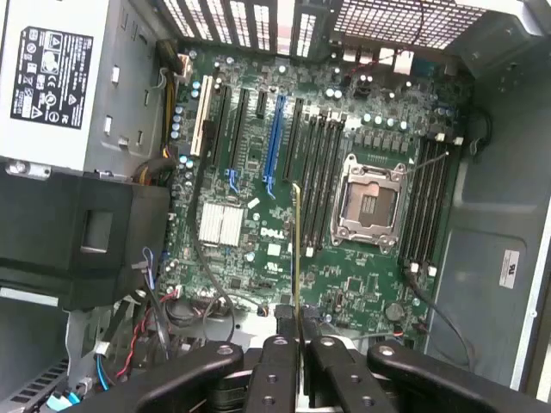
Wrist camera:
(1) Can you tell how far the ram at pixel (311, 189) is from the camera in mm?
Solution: Close to 383 mm.
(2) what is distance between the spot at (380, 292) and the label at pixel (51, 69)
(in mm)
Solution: Straight line: 371 mm.
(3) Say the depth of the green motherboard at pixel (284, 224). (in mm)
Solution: That's 385 mm.
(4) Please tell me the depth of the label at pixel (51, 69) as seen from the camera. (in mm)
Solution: About 234 mm from the camera.
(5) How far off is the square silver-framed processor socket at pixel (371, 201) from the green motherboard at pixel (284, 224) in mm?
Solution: Straight line: 101 mm.
